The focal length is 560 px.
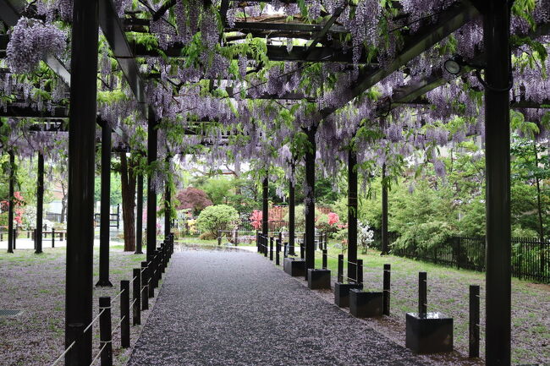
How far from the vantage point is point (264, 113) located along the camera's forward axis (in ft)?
33.1

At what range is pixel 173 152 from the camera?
11.2m

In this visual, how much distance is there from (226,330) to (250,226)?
70.7 ft

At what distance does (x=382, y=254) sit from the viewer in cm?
1773

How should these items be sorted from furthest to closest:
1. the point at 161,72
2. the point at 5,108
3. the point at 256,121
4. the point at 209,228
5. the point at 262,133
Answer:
the point at 209,228
the point at 262,133
the point at 256,121
the point at 5,108
the point at 161,72

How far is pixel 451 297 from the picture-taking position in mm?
8859

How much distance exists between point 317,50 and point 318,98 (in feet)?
8.23

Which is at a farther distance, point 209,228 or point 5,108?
point 209,228

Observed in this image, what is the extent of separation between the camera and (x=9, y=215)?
17234mm

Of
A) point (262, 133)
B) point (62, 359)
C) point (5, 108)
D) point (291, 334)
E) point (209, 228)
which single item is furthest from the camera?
point (209, 228)

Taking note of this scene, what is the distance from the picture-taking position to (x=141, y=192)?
17.8 m

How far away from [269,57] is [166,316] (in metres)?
3.36

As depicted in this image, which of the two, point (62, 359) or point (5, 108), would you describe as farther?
point (5, 108)

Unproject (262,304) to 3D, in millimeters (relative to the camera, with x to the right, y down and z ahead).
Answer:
(-172, 1708, 7898)

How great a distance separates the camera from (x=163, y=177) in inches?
411

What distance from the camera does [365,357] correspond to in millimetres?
5027

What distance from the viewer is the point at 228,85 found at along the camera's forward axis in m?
9.27

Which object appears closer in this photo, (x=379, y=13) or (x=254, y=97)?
(x=379, y=13)

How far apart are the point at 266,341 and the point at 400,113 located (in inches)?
252

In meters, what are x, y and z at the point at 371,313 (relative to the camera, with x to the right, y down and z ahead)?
(1.19, 1.62, 7.01)

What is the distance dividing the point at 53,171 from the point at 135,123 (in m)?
11.8

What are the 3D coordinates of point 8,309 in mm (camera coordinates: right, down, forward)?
(-3517, 1678, 7449)

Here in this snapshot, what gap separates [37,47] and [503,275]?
4024 millimetres
